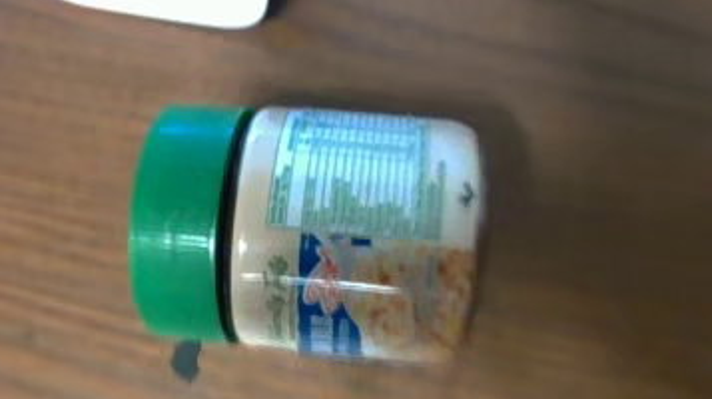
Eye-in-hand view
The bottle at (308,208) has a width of 0.082 metres.
